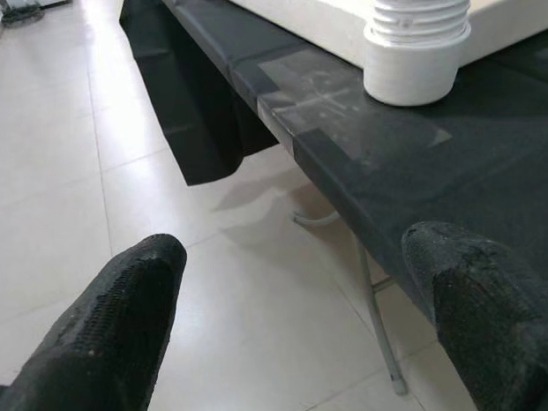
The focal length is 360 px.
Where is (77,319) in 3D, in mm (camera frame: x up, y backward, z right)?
(-20, -64, -35)

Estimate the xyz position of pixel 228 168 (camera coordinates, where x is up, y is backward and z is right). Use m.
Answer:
(0.096, -0.903, -0.113)

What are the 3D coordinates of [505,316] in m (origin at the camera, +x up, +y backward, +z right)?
(-0.020, -0.063, 0.041)

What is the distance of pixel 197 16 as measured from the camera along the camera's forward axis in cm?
45.2

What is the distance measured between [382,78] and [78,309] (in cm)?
24.4

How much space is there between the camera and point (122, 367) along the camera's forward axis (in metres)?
0.064

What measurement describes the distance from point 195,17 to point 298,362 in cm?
77.5

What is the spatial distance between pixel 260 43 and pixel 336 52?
0.307ft

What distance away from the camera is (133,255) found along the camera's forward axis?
83mm

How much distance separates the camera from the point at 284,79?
1.040 feet

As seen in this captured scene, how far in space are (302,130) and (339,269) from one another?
0.819 m

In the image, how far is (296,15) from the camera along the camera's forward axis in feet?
1.160

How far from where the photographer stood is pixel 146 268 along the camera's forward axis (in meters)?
0.080

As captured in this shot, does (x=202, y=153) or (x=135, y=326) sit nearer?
(x=135, y=326)

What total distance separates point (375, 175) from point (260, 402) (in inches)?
30.83

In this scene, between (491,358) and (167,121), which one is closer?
(491,358)

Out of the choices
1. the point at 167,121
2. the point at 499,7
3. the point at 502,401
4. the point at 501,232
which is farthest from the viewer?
the point at 167,121

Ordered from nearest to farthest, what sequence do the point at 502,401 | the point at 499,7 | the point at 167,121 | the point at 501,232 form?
the point at 502,401, the point at 501,232, the point at 499,7, the point at 167,121

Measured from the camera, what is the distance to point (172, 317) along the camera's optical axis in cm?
8.9

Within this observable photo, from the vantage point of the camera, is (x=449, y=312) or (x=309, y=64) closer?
(x=449, y=312)

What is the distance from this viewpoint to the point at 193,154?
863 millimetres

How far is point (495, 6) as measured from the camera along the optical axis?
24.3cm

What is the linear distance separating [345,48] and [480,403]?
297 mm
